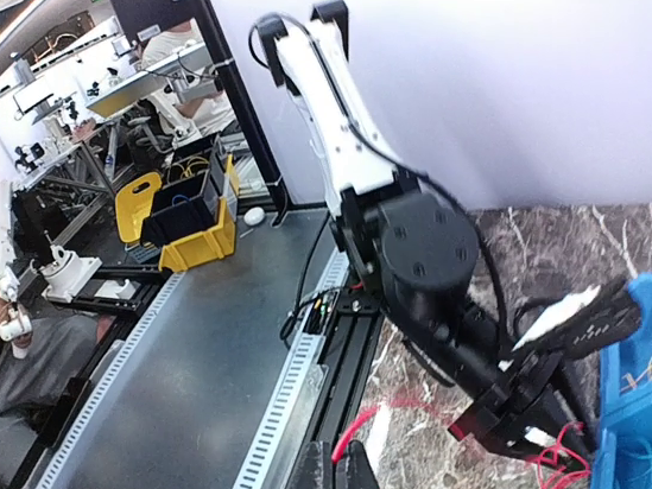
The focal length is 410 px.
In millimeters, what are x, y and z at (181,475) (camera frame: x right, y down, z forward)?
(-198, 312, 468)

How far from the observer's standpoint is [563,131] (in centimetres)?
61.4

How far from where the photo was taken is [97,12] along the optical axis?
13.361 ft

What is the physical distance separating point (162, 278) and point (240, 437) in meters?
0.470

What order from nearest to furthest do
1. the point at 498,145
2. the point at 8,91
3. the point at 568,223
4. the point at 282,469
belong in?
1. the point at 282,469
2. the point at 568,223
3. the point at 498,145
4. the point at 8,91

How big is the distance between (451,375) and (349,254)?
12.2 centimetres

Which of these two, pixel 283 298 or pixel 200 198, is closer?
pixel 283 298

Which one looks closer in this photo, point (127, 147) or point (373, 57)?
point (373, 57)

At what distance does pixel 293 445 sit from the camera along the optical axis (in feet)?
1.539

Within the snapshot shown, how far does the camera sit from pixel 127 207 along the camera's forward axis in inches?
55.30

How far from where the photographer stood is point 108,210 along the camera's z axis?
3285mm

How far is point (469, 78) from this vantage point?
61.5 cm

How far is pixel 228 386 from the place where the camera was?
57.4 cm

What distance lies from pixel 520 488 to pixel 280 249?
60.2 cm

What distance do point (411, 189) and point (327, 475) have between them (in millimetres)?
265

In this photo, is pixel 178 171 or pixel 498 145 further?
pixel 178 171

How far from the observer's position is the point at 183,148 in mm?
1039

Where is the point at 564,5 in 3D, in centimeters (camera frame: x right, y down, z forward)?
(36.6, -37.2, 47.9)

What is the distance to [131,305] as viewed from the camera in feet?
2.574

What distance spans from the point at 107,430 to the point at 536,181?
88.2cm

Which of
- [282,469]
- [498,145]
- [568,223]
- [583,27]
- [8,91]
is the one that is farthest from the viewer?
[8,91]

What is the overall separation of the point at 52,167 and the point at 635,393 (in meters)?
3.452

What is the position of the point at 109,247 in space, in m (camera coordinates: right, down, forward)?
(-1.559, 0.017, 2.659)
